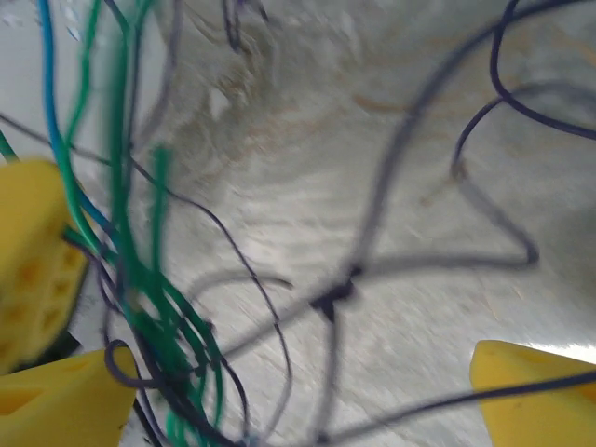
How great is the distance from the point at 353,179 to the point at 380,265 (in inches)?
1.50

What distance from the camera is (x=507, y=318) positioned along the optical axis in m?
0.118

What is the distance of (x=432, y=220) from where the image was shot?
0.130m

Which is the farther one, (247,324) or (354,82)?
(247,324)

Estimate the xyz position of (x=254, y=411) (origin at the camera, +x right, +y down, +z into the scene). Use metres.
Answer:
(-0.034, 0.143, 0.276)

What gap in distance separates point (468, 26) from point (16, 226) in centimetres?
13.9

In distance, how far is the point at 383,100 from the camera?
134mm

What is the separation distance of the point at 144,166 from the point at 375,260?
0.843ft

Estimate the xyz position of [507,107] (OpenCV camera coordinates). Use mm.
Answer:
(60, -34, 104)

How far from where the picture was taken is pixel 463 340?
13.1 cm

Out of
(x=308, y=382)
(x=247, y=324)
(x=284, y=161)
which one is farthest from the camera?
(x=247, y=324)

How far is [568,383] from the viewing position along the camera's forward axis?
2.73 inches

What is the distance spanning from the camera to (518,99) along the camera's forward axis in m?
0.102

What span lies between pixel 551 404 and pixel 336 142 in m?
0.116

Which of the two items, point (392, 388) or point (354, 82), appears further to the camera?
point (392, 388)

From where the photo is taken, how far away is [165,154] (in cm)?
29.1

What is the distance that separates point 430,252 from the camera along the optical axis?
134 millimetres

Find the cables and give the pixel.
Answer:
[140, 279]
